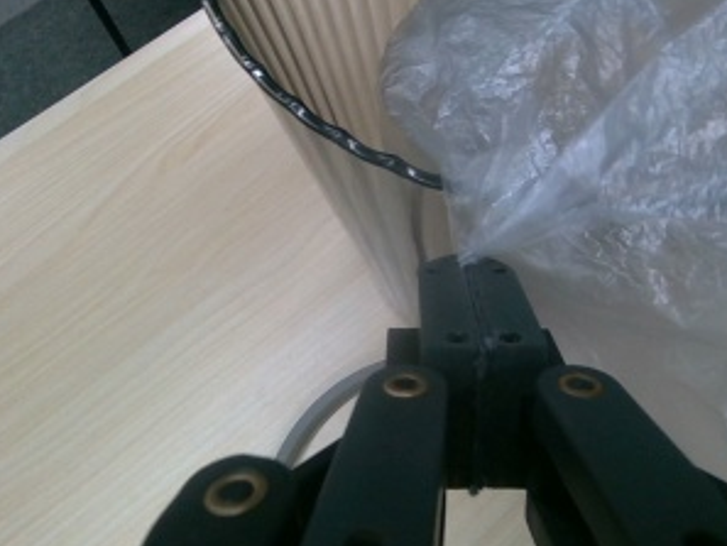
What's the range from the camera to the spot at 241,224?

15.6 in

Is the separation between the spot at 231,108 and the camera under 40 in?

yes

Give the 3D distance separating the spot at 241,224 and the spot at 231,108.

4.0 in

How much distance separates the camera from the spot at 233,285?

15.0 in

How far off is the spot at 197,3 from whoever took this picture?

53.3 in

